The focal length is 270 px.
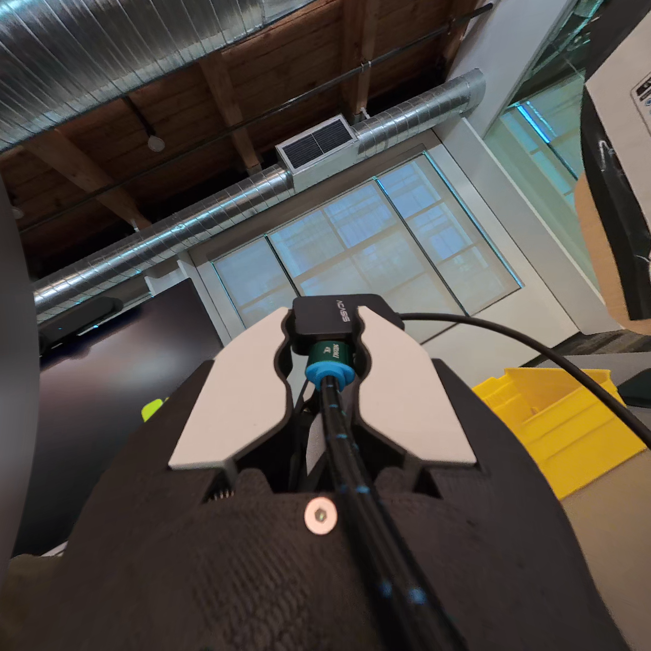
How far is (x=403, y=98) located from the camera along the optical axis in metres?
3.13

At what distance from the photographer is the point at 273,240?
130.50 inches

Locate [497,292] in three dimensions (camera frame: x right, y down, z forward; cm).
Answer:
(197.8, -37.5, 313.4)

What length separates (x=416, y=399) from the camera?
7.9cm

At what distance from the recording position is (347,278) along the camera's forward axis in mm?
3223

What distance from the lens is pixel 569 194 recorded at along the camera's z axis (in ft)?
10.97

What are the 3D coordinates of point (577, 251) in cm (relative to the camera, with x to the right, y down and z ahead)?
(262.8, -77.0, 285.2)

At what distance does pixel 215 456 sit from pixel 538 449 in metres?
0.41

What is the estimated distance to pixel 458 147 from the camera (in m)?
3.21

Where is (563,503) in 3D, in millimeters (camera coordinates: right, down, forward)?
(284, 213, 327)

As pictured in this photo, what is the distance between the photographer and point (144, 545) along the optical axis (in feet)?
0.15

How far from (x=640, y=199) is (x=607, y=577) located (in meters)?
0.38

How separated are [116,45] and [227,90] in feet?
3.12

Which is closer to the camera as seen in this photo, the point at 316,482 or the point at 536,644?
the point at 536,644

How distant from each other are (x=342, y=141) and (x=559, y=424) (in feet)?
9.04

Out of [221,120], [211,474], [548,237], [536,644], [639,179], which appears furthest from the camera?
[548,237]

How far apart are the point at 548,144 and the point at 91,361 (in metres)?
5.21

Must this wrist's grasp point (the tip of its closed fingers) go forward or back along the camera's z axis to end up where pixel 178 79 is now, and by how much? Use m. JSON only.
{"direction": "forward", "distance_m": 1.929}

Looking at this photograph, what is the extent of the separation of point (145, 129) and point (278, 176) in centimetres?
109.3

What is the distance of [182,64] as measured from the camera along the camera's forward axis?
1413mm

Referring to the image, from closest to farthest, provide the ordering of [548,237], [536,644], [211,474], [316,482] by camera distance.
1. [536,644]
2. [211,474]
3. [316,482]
4. [548,237]

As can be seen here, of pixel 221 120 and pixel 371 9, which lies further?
pixel 221 120

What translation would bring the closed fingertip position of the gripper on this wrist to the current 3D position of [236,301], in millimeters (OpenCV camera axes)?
(-1046, -277, 3056)

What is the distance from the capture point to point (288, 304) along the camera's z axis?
3189 mm

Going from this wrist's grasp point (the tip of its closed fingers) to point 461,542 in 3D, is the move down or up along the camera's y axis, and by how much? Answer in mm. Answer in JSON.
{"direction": "down", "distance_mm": 44}

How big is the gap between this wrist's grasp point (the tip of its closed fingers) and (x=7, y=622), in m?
0.39

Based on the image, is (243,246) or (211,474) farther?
(243,246)
